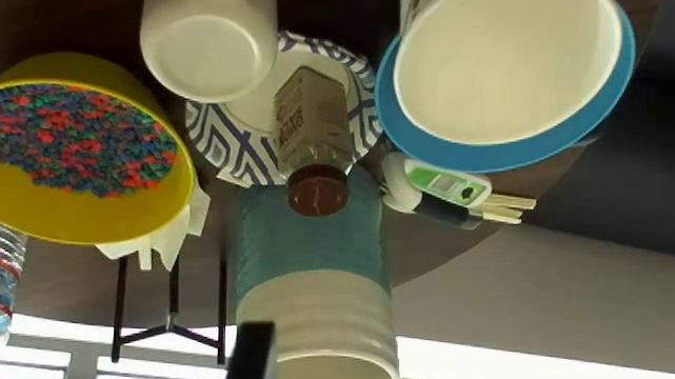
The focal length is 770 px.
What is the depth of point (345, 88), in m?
0.56
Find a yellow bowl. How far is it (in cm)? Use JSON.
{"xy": [63, 217], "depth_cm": 62.5}
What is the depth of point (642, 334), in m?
1.53
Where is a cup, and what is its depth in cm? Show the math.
Position in the image: (311, 280)
Opposite edges: (237, 308), (389, 291)
Size in the image = √((389 - 237)² + (308 - 291)²) = 153 px
Actual size ≈ 11.8 cm
Depth = focal length × actual size / size in the image = 770 × 11.8 / 153 = 59.4 cm
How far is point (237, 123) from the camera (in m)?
0.60
